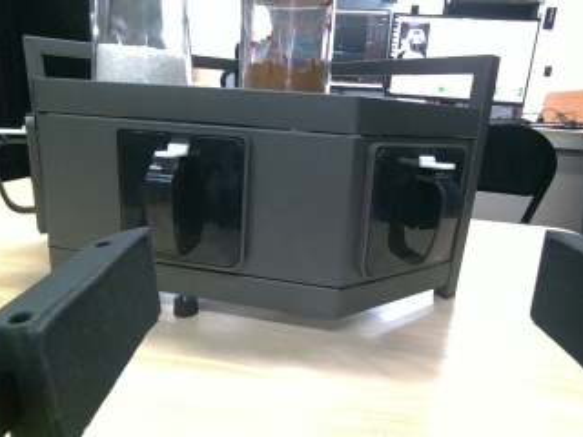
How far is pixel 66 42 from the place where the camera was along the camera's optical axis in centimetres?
24.3

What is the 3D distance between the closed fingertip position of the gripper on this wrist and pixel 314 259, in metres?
0.040

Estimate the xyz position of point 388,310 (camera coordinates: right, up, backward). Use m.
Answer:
(0.046, -0.043, -0.183)

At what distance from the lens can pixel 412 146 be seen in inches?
5.95

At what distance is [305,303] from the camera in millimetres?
154

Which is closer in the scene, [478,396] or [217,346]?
[478,396]

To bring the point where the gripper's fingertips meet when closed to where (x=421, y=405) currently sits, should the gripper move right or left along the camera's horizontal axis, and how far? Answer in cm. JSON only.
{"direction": "right", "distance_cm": 2.7}

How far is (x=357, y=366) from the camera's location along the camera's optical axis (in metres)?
0.139

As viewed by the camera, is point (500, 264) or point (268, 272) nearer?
point (268, 272)

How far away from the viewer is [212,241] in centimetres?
15.7

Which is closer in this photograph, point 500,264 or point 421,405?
point 421,405

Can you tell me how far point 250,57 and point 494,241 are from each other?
241 mm

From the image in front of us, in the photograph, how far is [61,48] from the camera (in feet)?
0.793

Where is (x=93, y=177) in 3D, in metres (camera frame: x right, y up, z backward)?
(-0.085, 0.018, -0.175)

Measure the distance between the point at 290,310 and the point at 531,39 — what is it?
1.944m

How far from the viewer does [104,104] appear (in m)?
0.166

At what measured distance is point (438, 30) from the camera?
1710 mm

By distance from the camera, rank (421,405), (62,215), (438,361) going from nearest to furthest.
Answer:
(421,405), (438,361), (62,215)

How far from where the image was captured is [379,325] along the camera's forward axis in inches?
6.68

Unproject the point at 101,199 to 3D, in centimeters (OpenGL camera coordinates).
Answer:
(-8.2, 0.8, -17.6)

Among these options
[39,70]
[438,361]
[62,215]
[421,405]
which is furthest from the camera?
[39,70]

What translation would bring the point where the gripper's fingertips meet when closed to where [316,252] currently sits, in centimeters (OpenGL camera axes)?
(-0.5, -0.6, -3.8)

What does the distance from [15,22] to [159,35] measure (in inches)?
63.82

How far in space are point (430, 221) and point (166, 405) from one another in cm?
10.8

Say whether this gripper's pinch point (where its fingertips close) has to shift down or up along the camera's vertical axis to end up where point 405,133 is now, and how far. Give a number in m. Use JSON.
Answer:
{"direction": "up", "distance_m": 0.039}

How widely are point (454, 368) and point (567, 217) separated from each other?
1536 millimetres

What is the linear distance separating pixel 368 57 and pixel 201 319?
1908 millimetres
